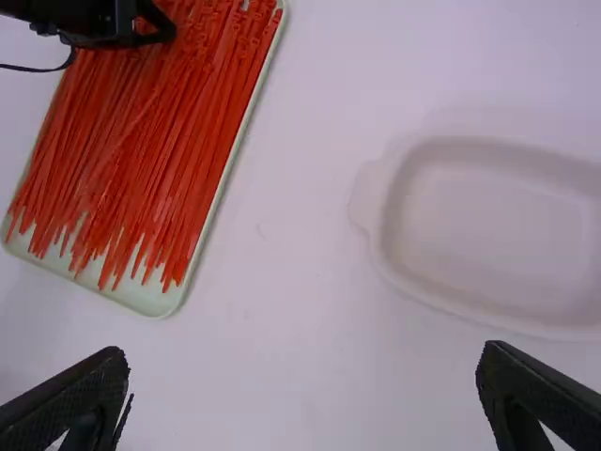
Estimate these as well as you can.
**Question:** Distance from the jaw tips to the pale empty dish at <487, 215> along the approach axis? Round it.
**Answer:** 0.22 meters

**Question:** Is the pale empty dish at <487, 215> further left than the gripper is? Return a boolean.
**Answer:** false

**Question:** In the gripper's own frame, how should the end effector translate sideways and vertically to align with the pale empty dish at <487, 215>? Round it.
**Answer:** 0.16 meters right, 0.06 meters down

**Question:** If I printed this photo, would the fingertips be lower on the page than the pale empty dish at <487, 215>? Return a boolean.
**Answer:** true

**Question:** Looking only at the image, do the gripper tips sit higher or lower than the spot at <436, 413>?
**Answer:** higher

